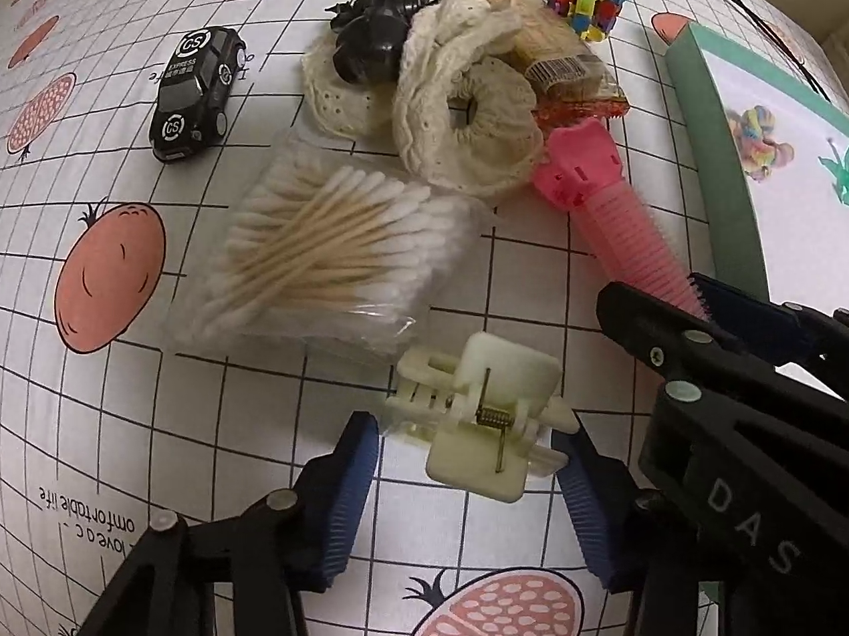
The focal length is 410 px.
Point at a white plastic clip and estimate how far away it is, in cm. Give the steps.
Position in the image: (483, 408)
Edges: (459, 487), (506, 340)
Apparent size = sqrt((506 - 459)**2 + (487 - 340)**2) = 154 px
Actual size ~ 3.3 cm
Distance = focal length * actual size / apparent size = 410 * 3.3 / 154 = 8.8 cm
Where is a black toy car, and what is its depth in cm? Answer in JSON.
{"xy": [204, 65], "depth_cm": 12.0}
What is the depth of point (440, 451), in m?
0.082
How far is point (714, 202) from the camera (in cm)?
15.6
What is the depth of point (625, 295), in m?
0.116
